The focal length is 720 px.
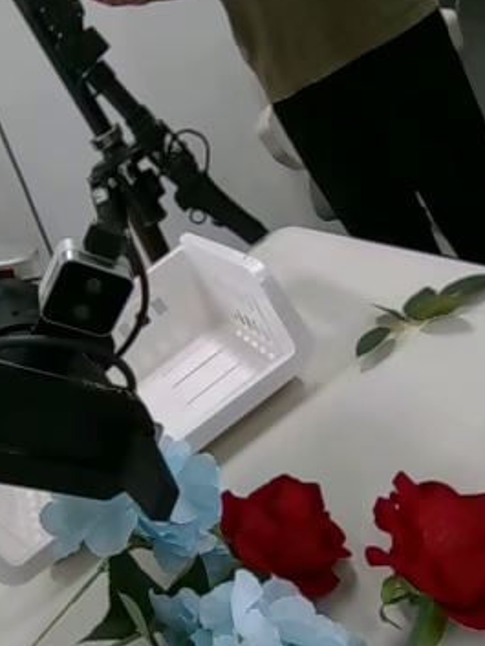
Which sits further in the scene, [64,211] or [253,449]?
[64,211]

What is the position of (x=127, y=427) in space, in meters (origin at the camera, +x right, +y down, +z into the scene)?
(-0.056, 0.051, 0.346)

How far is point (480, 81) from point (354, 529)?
241.4 centimetres

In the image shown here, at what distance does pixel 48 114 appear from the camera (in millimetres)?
2153

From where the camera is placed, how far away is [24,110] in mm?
2134

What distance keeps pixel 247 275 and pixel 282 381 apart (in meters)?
0.11

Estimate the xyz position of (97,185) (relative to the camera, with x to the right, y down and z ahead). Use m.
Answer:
(-0.219, -0.205, 1.134)

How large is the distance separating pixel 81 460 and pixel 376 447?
282mm

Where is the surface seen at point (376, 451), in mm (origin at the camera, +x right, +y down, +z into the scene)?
(104, 100, 550)

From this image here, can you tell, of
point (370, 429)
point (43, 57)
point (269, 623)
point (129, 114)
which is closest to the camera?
point (269, 623)

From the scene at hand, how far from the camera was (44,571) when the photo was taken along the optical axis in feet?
2.19

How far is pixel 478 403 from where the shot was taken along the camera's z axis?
20.92 inches

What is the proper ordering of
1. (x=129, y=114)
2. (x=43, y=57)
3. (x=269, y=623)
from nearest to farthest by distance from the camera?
(x=269, y=623)
(x=129, y=114)
(x=43, y=57)

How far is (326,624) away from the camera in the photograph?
0.39 meters

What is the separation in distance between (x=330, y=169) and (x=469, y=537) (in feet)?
3.61

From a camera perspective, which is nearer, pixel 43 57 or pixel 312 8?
pixel 312 8

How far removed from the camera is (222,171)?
7.797ft

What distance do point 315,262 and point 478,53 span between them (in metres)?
1.94

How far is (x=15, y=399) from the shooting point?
0.33m

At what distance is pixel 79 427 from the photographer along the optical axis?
13.35 inches

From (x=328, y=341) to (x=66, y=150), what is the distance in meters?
1.66

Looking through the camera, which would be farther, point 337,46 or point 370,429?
point 337,46

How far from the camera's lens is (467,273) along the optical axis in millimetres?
700
